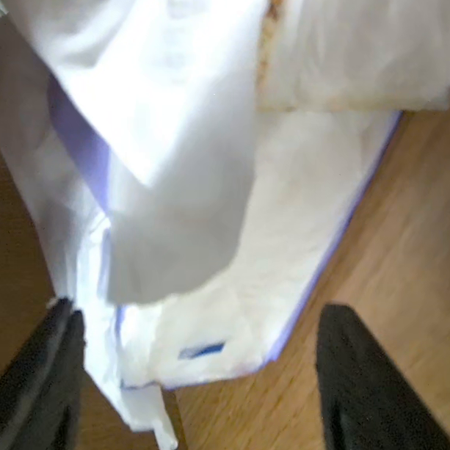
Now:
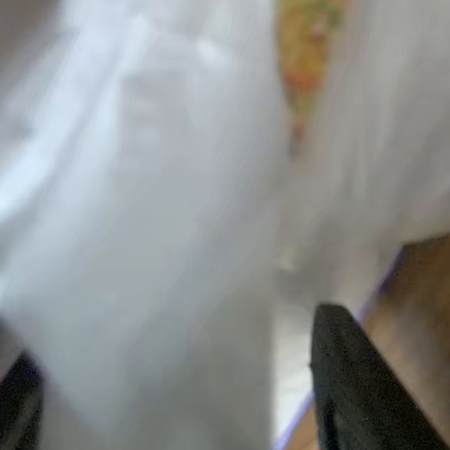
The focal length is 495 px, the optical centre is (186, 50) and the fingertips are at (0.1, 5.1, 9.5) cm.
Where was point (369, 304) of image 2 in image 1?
[356, 200]
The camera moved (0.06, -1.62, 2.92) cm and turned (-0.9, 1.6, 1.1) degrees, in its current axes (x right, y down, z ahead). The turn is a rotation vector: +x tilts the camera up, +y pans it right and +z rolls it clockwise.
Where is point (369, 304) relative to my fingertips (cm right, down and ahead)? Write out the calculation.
Match in image 1: (356, 200)
Lens distortion: small
With the camera's turn undone = (356, 200) rotated by (0.9, -1.6, -1.1) degrees = (343, 187)
Shift in y = 187 - 304 = -117 px
Pixels from centre = 187 - 50 = 137 px
Depth = (focal length * move down - pixels from centre * move ahead) / shift = (495 * (-1.62) - 137 * 2.92) / (-117) = (-801.9 - 400.04) / (-117) = -1201.94 / (-117) = 10.3 cm
Right of the camera: about 3.8 cm
Down from the camera: about 4.9 cm
From the fingertips = (right, down, depth) - fingertips = (3.8, 4.9, 10.3) - (0.1, 5.1, 9.5) = (3.7, -0.2, 0.8) cm
Between the fingers? maybe
